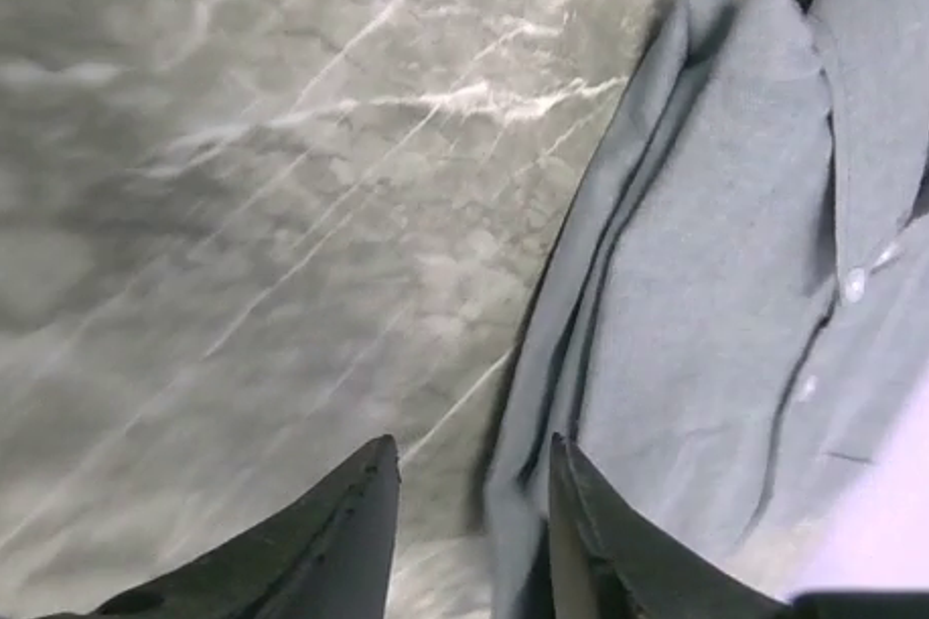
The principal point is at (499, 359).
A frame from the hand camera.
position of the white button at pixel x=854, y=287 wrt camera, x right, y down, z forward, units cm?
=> (12.1, -2.4, 26.9)
